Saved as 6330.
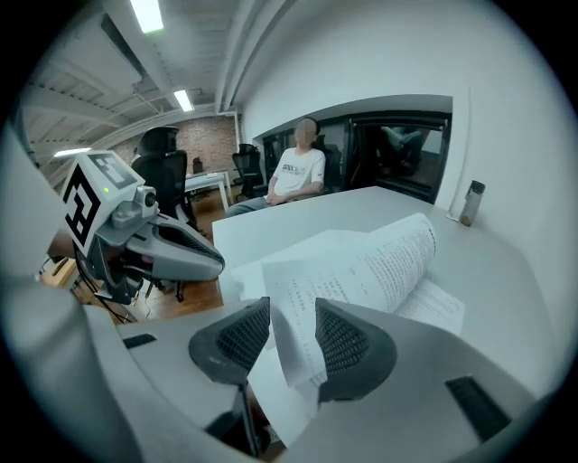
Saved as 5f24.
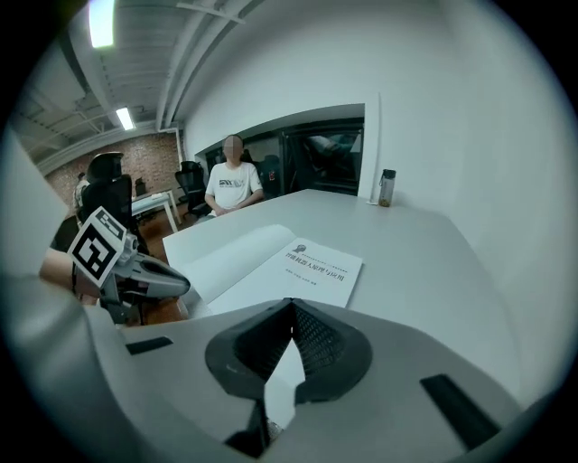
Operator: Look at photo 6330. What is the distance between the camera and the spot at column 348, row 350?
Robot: Roughly 2.4 in.
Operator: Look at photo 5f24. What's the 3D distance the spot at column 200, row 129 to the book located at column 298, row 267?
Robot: It's about 122.2 in.
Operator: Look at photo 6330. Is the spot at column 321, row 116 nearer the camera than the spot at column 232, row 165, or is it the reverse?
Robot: The spot at column 321, row 116 is closest.
